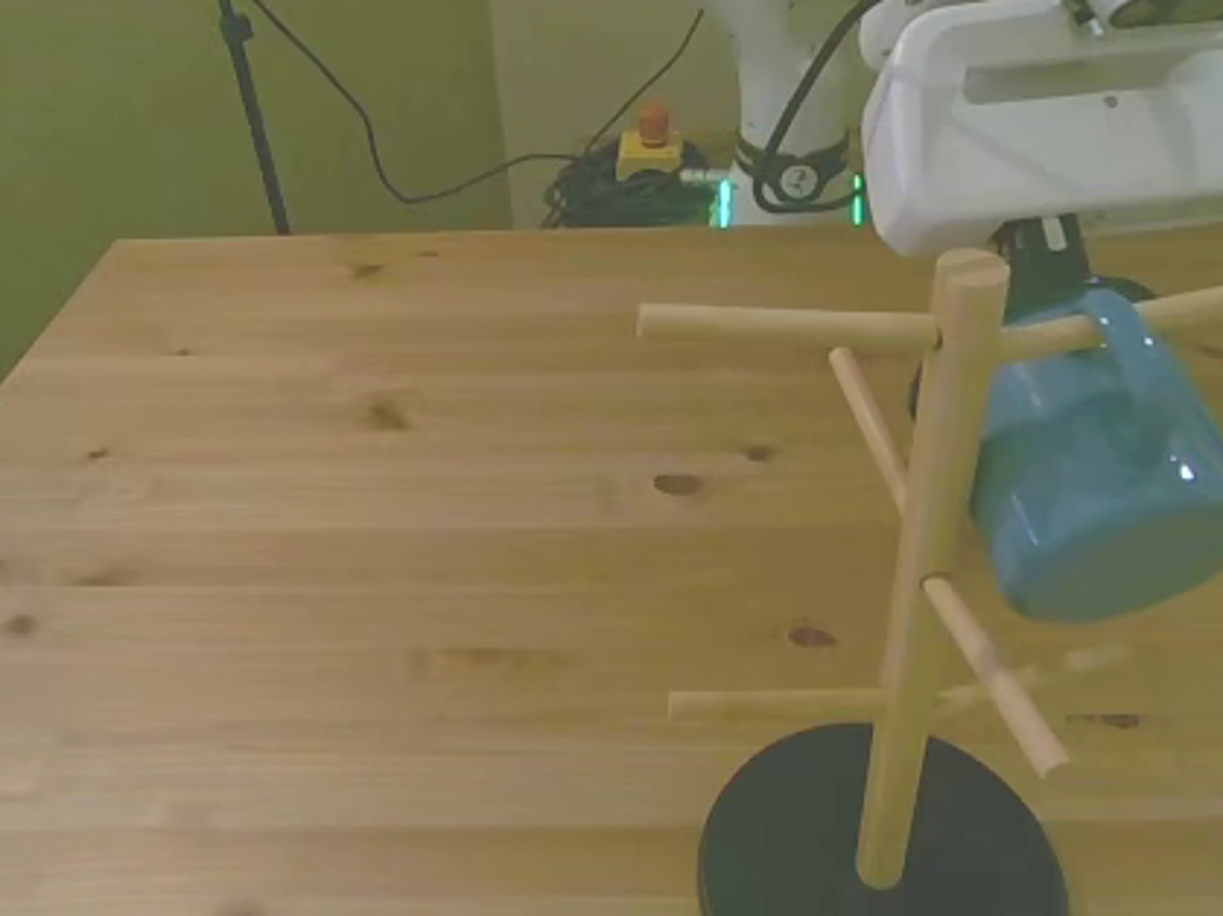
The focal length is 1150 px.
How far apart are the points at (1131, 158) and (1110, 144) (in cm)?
0.8
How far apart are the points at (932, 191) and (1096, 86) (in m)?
0.071
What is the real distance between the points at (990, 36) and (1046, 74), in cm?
2.3
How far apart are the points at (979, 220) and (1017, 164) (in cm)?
2.3
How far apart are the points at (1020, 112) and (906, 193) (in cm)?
4.9
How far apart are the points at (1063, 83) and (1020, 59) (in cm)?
1.6
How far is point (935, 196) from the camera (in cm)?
36.7
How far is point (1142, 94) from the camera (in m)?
0.382
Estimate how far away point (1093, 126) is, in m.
0.377
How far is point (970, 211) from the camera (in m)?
0.377
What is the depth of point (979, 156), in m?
0.372
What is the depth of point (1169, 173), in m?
0.374
